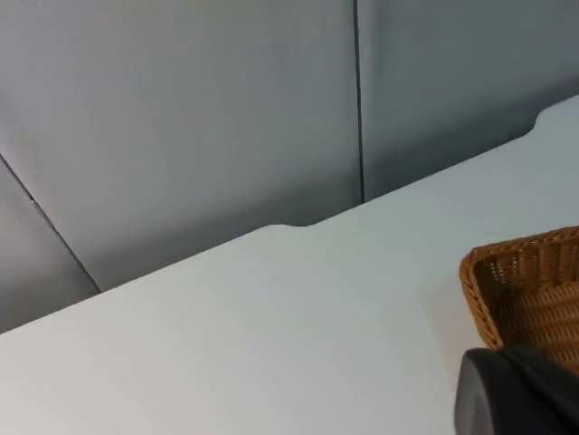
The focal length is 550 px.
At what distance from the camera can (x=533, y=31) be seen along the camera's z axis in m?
0.726

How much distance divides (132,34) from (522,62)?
512 millimetres

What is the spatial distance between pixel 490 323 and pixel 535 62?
423 mm

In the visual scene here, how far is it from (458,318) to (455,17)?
0.354 metres

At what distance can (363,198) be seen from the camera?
2.751 ft

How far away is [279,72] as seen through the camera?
636 millimetres

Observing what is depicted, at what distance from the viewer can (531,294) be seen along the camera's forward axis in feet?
1.997

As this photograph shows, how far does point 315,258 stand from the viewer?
0.694 metres

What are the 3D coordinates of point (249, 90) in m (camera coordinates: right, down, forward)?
(-0.050, -0.157, 0.637)

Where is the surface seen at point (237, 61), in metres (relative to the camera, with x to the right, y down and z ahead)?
(-0.060, -0.181, 0.607)

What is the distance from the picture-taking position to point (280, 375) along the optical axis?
0.601 meters

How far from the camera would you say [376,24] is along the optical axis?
63.4 centimetres

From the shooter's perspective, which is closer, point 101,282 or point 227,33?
point 227,33

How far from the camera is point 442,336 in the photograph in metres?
0.602

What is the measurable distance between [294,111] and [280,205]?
0.507ft

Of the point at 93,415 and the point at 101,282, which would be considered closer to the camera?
the point at 93,415

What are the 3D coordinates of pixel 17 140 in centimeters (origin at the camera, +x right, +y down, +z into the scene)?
(-28.7, -9.1, 58.3)

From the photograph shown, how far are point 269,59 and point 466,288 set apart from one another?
1.065 ft

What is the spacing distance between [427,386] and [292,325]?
161 millimetres

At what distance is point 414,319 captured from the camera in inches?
24.40

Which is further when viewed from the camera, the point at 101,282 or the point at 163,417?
the point at 101,282
